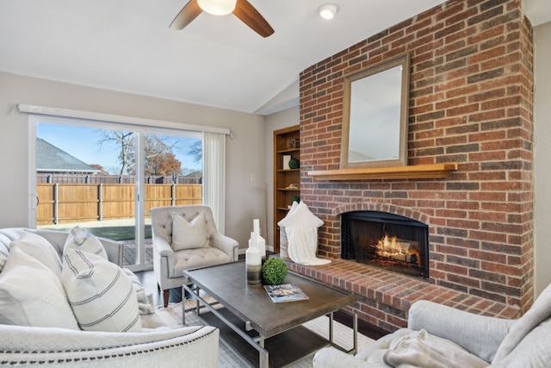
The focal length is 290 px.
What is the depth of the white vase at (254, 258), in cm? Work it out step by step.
Edges: (253, 232), (253, 286)
Physical span ≈ 37.2 cm
Span in the image = 286 − 232 = 54 px
Depth = focal length × physical span ÷ span in the image = 290 × 37.2 ÷ 54 = 199.8 cm
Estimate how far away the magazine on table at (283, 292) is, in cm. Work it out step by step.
Edges: (263, 286), (308, 298)
Physical span ≈ 29.2 cm
Span in the image = √((308 − 263)² + (298 − 286)²) = 47 px
Depth = focal length × physical span ÷ span in the image = 290 × 29.2 ÷ 47 = 180.2 cm
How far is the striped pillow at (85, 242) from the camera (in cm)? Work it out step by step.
Edges: (62, 253), (107, 253)
Physical span ≈ 28.0 cm
Span in the image = 107 − 62 = 45 px
Depth = focal length × physical span ÷ span in the image = 290 × 28.0 ÷ 45 = 180.4 cm
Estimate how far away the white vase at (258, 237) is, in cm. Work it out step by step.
Edges: (253, 219), (266, 259)
Physical span ≈ 30.0 cm
Span in the image = √((266 − 253)² + (259 − 219)²) = 42 px
Depth = focal length × physical span ÷ span in the image = 290 × 30.0 ÷ 42 = 207.1 cm
